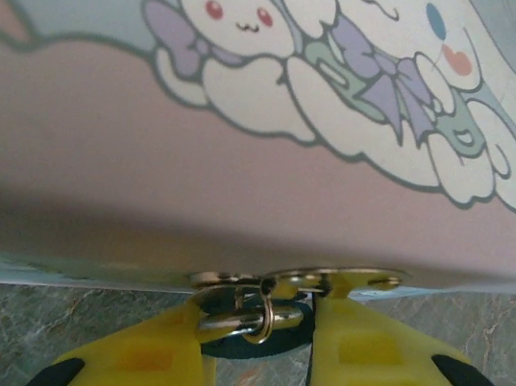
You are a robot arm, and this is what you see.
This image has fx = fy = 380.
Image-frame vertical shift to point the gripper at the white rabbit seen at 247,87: up
